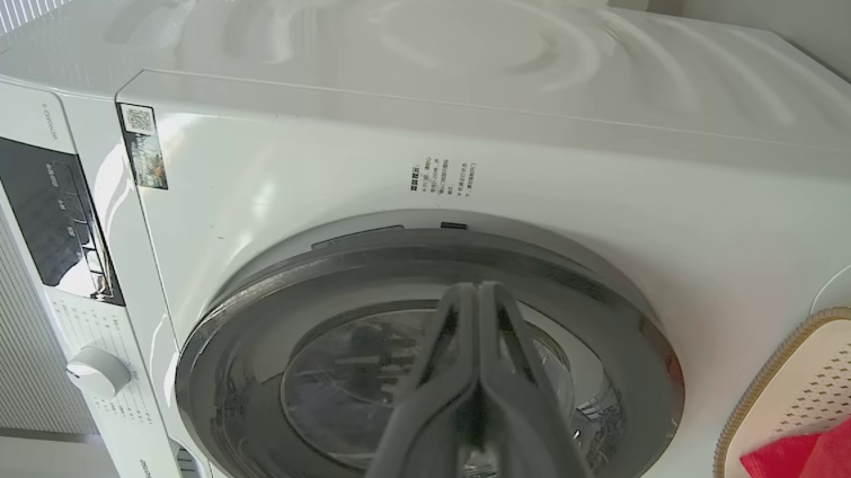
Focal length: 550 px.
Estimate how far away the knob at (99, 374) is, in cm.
53.0
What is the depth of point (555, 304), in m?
0.420
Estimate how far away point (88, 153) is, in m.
0.397
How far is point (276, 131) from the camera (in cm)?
37.8
